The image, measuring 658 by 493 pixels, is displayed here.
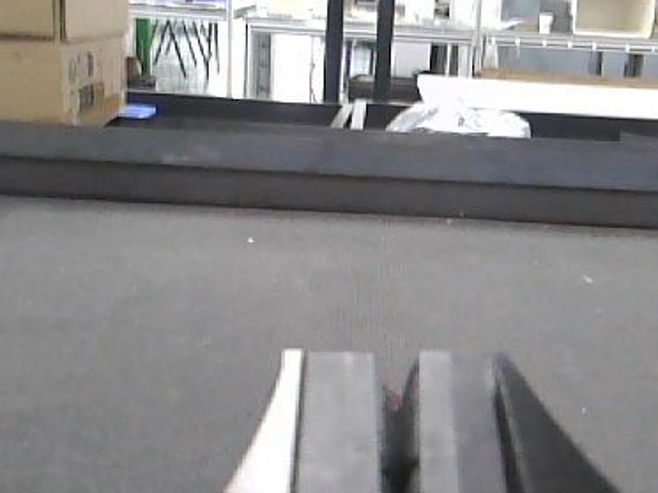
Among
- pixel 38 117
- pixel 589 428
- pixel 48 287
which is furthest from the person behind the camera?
pixel 38 117

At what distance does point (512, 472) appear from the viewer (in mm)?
90

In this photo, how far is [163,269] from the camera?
73.1cm

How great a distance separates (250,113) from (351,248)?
1.11 meters

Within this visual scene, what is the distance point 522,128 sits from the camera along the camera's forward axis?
1.61 m

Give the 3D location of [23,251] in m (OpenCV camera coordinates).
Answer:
(-0.254, 0.003, 0.761)

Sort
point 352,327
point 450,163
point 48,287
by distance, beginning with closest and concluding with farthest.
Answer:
point 352,327, point 48,287, point 450,163

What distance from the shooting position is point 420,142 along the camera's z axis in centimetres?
90.4

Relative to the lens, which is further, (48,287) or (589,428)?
(48,287)

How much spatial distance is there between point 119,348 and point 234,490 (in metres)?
0.51

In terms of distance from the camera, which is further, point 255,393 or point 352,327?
point 352,327

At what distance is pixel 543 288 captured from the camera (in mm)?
711

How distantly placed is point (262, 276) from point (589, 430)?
12.14 inches

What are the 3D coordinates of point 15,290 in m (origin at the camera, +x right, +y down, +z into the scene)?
(-0.232, 0.032, 0.680)

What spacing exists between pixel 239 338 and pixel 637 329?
0.29m

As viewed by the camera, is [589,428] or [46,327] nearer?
[589,428]

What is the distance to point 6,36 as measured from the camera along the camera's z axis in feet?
3.01

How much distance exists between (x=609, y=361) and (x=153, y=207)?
498 mm

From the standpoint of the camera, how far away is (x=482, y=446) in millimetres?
94

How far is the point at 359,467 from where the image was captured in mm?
91

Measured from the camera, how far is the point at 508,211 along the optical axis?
897 mm

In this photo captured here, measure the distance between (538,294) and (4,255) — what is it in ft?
1.44

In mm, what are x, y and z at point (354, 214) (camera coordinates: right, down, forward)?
(26, -32, 897)
